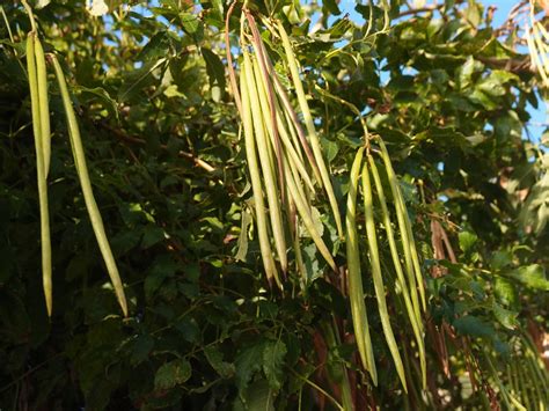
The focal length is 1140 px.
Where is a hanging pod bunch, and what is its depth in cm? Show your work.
Location: (41, 149)
Opposite edges: (34, 27), (50, 314)
Apparent size = sqrt((50 - 34)**2 + (314 - 27)**2) = 287 px
Real size ~ 29.0 cm
Depth = focal length * real size / apparent size = 1140 * 29.0 / 287 = 115.2 cm
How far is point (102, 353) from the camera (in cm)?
161.6
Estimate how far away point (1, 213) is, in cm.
160.2
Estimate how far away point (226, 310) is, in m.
1.646
